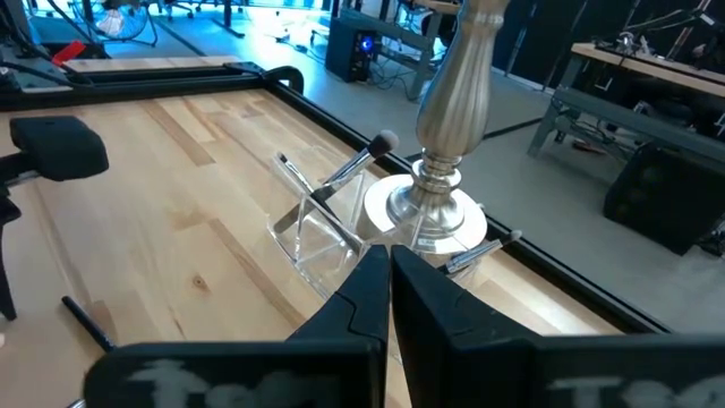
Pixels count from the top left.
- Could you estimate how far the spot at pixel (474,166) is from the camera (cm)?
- approx. 248.8 cm
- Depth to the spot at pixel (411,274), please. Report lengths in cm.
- approx. 8.3 cm
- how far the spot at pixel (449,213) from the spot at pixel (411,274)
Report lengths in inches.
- approx. 11.0 in
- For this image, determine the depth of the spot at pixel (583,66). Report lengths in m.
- approx. 2.469 m
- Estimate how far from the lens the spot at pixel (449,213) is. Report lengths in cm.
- approx. 35.3 cm
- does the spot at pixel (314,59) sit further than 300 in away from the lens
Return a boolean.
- false
